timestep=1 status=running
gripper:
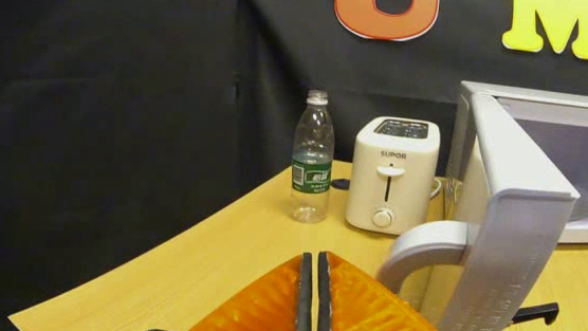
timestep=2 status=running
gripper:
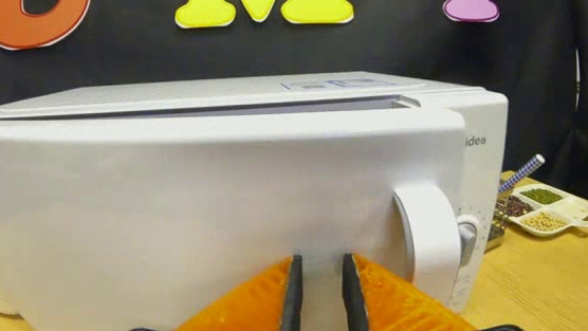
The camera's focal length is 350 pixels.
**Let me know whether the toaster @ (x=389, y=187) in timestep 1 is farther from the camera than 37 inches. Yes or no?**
No

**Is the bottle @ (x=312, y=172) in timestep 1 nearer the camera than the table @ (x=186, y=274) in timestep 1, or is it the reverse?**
The table

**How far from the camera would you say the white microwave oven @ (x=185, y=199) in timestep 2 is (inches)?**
5.7 inches

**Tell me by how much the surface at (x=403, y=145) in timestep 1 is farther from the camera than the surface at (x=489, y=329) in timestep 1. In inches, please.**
12.1 inches

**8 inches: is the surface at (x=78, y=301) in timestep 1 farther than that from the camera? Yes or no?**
Yes

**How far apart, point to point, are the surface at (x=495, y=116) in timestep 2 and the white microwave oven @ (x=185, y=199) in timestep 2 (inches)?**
7.4 inches

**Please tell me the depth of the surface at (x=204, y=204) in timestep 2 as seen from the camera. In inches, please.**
5.8 inches

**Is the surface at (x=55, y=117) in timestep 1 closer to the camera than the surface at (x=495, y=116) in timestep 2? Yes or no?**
No

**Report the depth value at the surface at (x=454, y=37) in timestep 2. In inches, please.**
23.2 inches

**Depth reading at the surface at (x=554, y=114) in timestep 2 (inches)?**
26.8 inches

